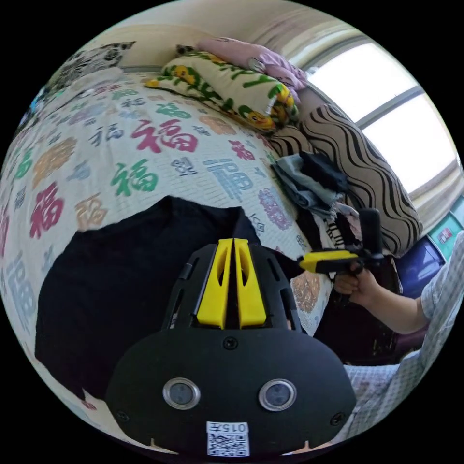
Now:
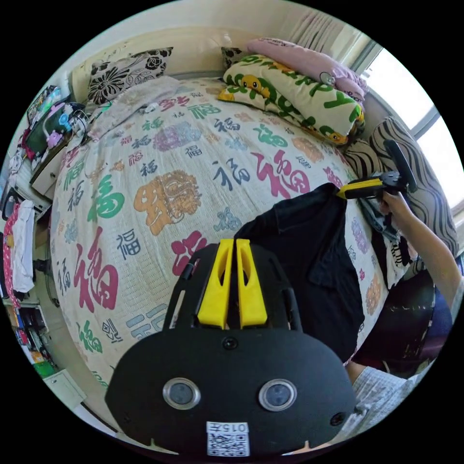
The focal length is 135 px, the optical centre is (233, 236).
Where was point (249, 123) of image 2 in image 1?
[157, 101]
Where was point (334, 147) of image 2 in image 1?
[258, 133]
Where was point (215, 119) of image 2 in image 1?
[126, 99]
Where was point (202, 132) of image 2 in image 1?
[107, 108]
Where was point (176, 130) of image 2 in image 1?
[89, 109]
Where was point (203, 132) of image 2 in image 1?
[107, 109]
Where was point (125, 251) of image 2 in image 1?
out of view
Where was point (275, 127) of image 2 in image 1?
[185, 106]
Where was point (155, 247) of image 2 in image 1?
out of view
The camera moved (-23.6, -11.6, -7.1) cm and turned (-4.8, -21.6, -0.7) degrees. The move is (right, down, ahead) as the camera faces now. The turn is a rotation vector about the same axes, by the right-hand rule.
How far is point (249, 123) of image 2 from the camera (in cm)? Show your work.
In image 1: (157, 101)
Lens distortion: too large to triangulate
Depth by eye ≈ 44.2 cm
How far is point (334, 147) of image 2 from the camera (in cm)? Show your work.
In image 1: (258, 133)
Lens distortion: too large to triangulate
Depth by eye ≈ 57.9 cm
